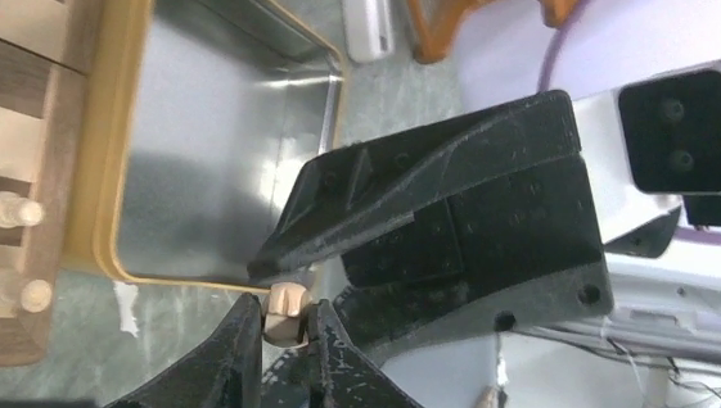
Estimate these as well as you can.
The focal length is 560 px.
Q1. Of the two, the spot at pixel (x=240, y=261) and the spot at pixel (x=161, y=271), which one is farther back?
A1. the spot at pixel (x=240, y=261)

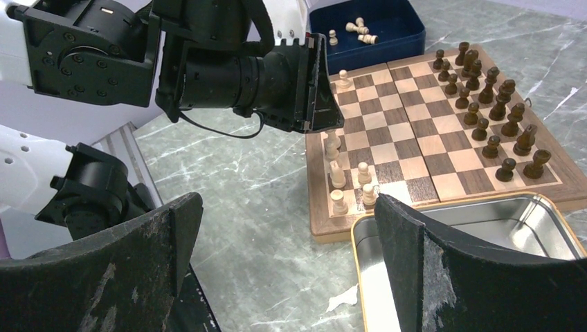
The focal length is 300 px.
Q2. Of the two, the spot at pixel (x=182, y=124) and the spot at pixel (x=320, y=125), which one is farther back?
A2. the spot at pixel (x=182, y=124)

